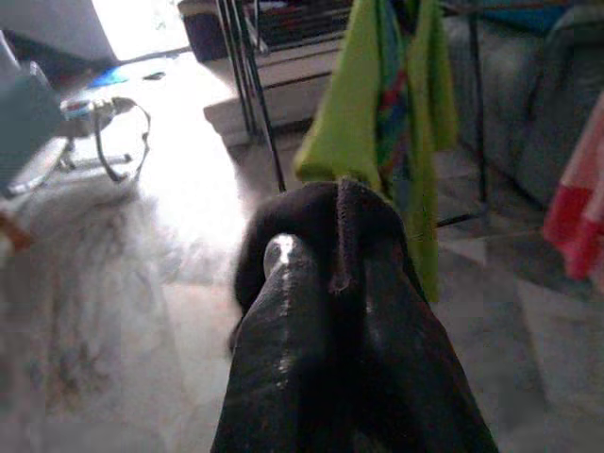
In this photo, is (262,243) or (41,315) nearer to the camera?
(262,243)

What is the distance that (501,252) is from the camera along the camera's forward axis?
970mm

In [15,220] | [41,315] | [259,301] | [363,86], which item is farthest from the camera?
[15,220]

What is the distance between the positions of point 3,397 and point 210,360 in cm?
47.2

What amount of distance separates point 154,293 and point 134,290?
6.2cm

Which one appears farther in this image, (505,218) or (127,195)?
(127,195)

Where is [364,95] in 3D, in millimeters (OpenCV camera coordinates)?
(42, -96, 282)

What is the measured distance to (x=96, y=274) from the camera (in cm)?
110.0

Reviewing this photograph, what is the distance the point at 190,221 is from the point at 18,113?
1014mm

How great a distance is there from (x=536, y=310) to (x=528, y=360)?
0.416 ft

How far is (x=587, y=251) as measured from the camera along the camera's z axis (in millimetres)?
609

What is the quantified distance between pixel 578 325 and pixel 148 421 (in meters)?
0.927

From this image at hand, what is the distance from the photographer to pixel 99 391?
834mm

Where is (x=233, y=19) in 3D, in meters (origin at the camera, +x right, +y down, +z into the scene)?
(-0.198, -0.560, 1.030)

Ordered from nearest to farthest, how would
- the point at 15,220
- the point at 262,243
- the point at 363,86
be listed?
the point at 262,243
the point at 363,86
the point at 15,220

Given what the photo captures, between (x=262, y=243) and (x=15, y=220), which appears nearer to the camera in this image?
(x=262, y=243)

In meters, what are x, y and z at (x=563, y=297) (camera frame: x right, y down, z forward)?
(0.584, 0.161, 0.871)

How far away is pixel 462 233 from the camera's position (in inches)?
40.58

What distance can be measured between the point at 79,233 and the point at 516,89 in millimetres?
1346

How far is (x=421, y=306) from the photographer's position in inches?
2.62

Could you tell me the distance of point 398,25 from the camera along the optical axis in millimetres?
311

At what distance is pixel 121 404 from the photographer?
80.7 cm

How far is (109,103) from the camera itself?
1403mm
